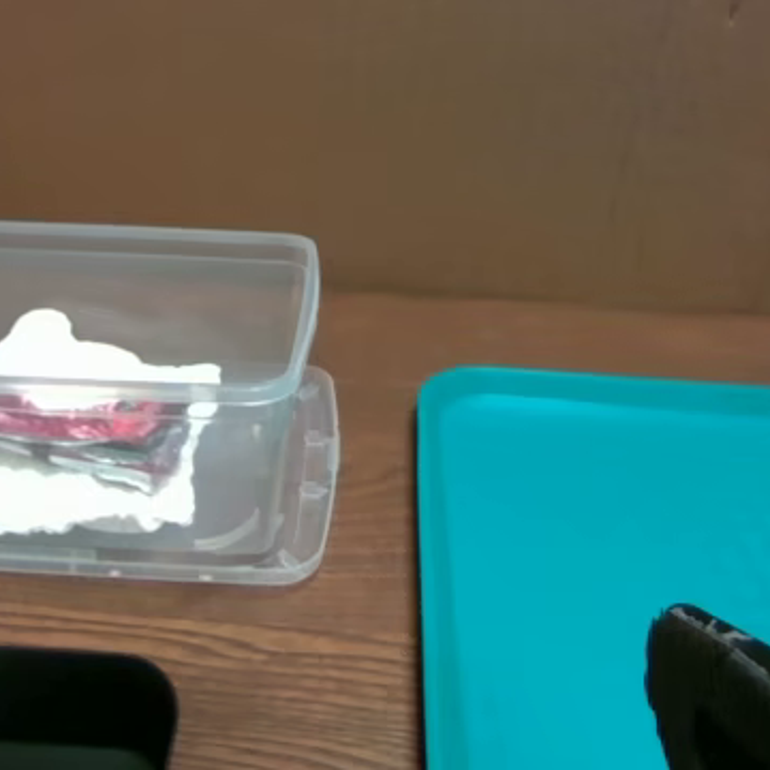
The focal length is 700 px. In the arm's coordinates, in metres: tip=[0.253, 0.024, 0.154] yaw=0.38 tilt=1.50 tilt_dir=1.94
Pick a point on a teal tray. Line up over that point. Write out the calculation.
Teal tray: at (629, 495)
Where the gripper would land: below the picture
Error right in the picture ≈ 0.177 m
Error up in the picture ≈ 0.235 m
Picture right, in the arm's axes = (cos(yaw), sin(yaw)) = (cos(0.38), sin(0.38)) = (0.929, 0.371)
Picture up, in the arm's axes = (-sin(yaw), cos(yaw)) = (-0.371, 0.929)
Move = error right × picture right + error up × picture up = 0.177 × (0.929, 0.371) + 0.235 × (-0.371, 0.929) = (0.077, 0.284) m
Goal = tip + move = (0.253, 0.024) + (0.077, 0.284) = (0.330, 0.308) m
Length of the move = √(0.077² + 0.284²) = 0.294 m
Lined up before the move (within 0.02 m)? 0.294 ≥ 0.02, so no
